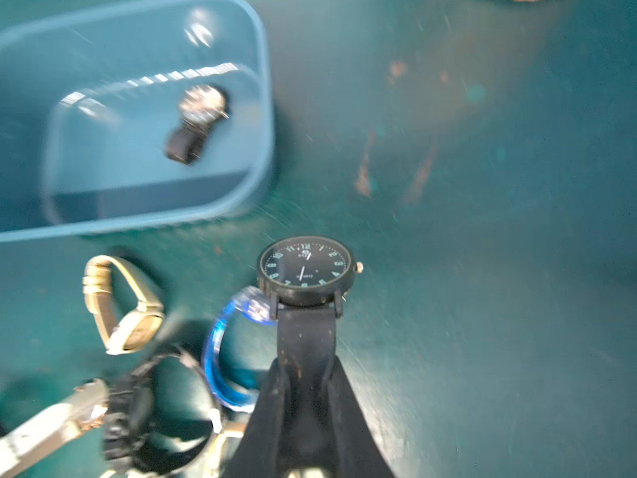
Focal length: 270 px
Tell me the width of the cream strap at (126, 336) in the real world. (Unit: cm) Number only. 5.0
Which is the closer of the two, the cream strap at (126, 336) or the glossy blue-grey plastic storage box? cream strap
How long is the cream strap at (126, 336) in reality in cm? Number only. 8.2
